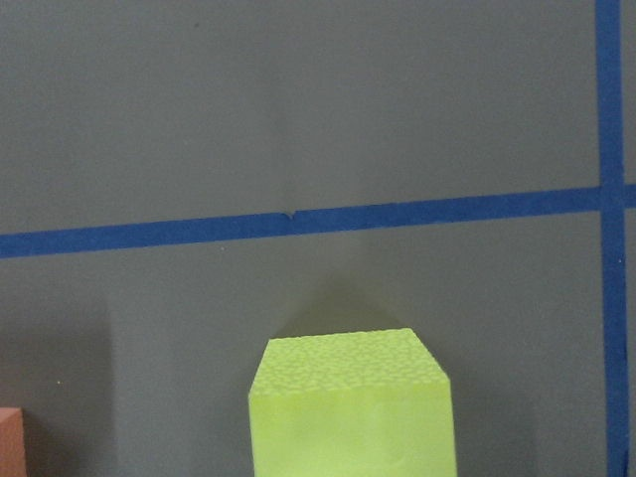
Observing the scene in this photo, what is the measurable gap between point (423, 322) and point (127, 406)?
0.435 feet

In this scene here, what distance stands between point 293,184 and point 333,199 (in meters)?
0.017

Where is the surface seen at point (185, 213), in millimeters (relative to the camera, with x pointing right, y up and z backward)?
(-55, 11, -191)

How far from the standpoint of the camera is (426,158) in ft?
0.617

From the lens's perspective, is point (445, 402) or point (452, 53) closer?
point (445, 402)

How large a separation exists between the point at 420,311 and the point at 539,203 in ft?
0.216

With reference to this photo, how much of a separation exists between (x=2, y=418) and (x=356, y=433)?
154mm

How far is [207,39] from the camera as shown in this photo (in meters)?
0.184

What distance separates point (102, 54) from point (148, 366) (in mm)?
130

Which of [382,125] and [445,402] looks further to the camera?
[382,125]

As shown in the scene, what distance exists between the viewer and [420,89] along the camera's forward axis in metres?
0.185

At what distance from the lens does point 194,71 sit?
18.5 cm

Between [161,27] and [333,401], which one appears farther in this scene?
[161,27]

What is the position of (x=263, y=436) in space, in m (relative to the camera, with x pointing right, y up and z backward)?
(-0.015, -0.055, -0.129)

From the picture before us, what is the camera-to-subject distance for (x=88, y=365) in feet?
0.649

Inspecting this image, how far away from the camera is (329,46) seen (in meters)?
0.184

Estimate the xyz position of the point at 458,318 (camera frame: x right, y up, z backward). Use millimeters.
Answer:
(59, -33, -194)

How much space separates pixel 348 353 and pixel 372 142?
84 mm

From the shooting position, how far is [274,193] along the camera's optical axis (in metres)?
0.190

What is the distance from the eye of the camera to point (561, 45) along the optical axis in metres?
0.183

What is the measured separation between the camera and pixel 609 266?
192 millimetres
